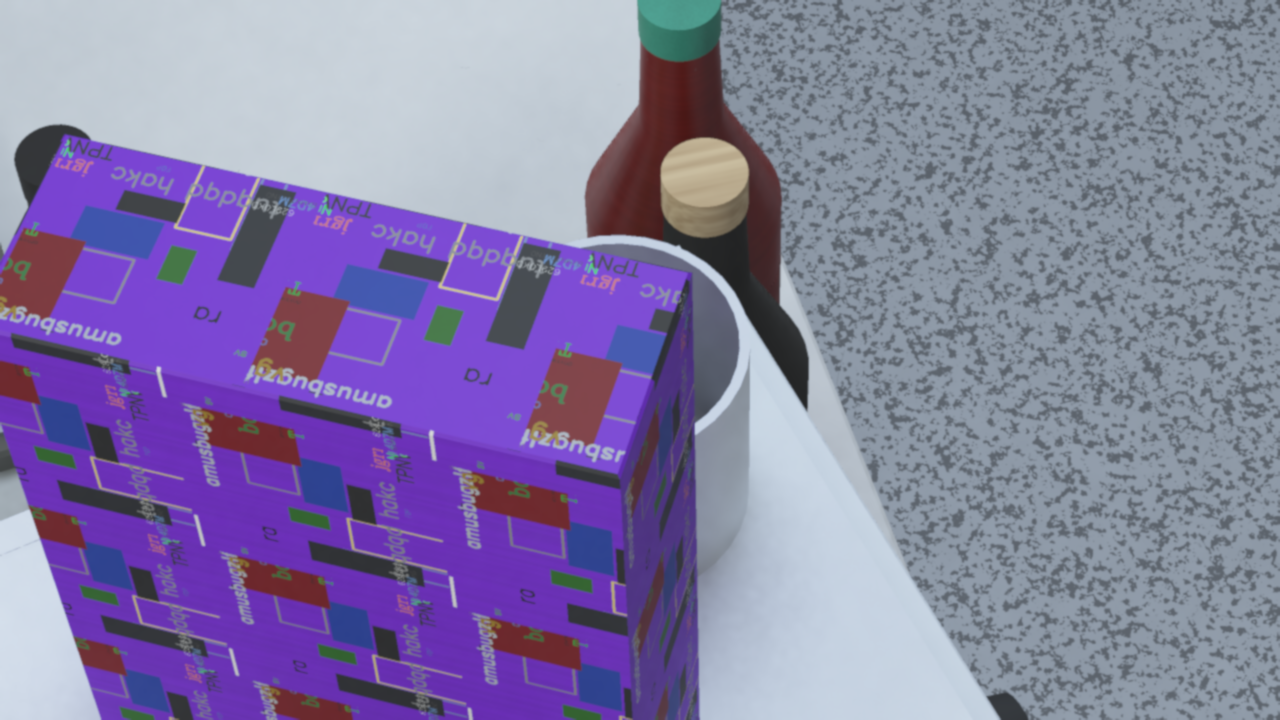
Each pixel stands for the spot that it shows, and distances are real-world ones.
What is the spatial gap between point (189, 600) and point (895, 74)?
63.22 inches

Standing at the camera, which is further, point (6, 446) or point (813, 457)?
point (6, 446)

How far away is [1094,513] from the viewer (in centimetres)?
214.8

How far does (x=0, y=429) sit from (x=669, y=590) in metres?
0.625

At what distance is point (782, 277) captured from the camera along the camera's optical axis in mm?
1429

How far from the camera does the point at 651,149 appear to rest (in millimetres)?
1175

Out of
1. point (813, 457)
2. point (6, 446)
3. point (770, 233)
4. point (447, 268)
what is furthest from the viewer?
point (6, 446)

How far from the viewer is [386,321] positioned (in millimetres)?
737

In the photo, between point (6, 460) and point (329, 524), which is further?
point (6, 460)

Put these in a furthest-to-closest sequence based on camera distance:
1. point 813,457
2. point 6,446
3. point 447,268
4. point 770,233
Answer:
point 6,446
point 770,233
point 813,457
point 447,268

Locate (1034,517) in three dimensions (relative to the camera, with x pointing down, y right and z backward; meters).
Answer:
(0.107, 0.267, -2.147)

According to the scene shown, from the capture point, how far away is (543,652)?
2.585 ft

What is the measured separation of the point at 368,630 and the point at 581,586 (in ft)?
0.248

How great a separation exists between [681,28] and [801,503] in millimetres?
223

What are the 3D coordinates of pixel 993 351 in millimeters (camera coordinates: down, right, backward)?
(-6, 248, -2226)

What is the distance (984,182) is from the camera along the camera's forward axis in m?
2.312

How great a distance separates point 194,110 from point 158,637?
68.2 centimetres

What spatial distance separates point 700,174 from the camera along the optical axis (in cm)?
108.1

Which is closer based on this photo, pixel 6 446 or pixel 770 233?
pixel 770 233

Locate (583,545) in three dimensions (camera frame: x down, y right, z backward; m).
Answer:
(0.043, -0.013, -0.739)

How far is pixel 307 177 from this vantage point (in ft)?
4.815

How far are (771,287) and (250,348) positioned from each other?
1.732 feet

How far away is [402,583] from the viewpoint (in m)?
0.780
